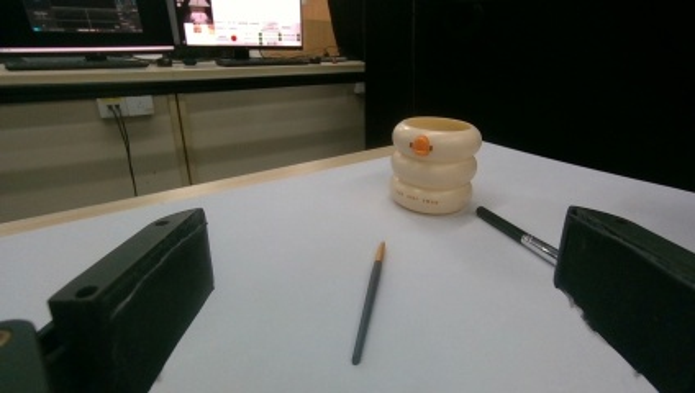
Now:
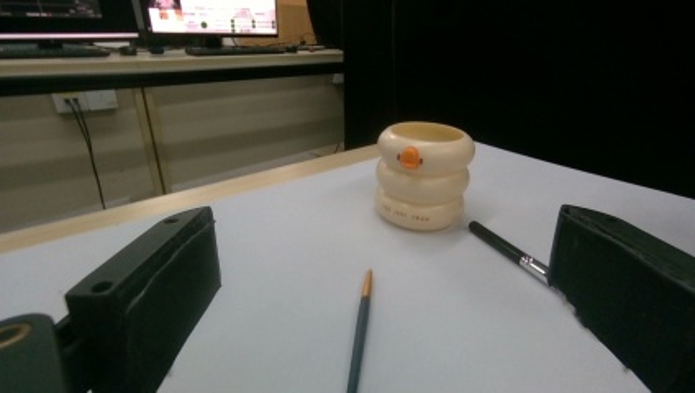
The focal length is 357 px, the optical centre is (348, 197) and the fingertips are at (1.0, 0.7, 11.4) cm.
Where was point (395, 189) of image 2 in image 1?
[408, 175]
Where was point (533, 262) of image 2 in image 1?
[534, 240]
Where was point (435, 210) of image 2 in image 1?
[444, 195]
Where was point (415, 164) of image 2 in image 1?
[426, 151]
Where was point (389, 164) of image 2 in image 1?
[402, 153]
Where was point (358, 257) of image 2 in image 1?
[371, 239]
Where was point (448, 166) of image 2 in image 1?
[456, 153]
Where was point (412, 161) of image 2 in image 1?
[423, 148]
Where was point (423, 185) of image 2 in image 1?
[433, 171]
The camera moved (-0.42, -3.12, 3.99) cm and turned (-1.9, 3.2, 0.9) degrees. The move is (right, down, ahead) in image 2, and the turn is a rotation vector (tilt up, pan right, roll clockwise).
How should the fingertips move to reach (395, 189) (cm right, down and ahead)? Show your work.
Same point in image 1: (408, 175)
Lens distortion: small
Without the rotation = (408, 175) rotated by (1.9, -3.2, -0.9) degrees = (387, 163)
Shift in y = 163 - 189 = -26 px
Pixels from centre = 163 - 197 = -34 px
Depth = (focal length × move down - pixels from centre × move ahead) / shift = (357 × (-3.12) - (-34) × 3.99) / (-26) = (-1113.84 - (-135.66)) / (-26) = -978.18 / (-26) = 37.6 cm
Right of the camera = (x - centre x) × depth / focal length = (395 - 348) × 37.6 / 357 = 5.0 cm
Down from the camera = (y - centre y) × depth / focal length = (189 - 197) × 37.6 / 357 = -0.8 cm
From the fingertips = (right, down, depth) - fingertips = (5.0, -0.8, 37.6) - (1.0, 0.7, 11.4) = (4.0, -1.5, 26.2) cm
Between the fingers? no
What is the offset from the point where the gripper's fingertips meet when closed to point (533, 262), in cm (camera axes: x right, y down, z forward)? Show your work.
Same point in image 1: (534, 240)
Lens distortion: small
Without the rotation = (534, 240) rotated by (1.9, -3.2, -0.9) degrees = (509, 224)
Shift in y = 224 - 262 = -38 px
Pixels from centre = 224 - 197 = 27 px
Depth = (focal length × move down - pixels from centre × move ahead) / shift = (357 × (-3.12) - 27 × 3.99) / (-38) = (-1113.84 - 107.73) / (-38) = -1221.57 / (-38) = 32.1 cm
Right of the camera ≈ 16.8 cm
Down from the camera ≈ 5.9 cm
From the fingertips = (right, down, depth) - fingertips = (16.8, 5.9, 32.1) - (1.0, 0.7, 11.4) = (15.8, 5.2, 20.7) cm
Between the fingers? no
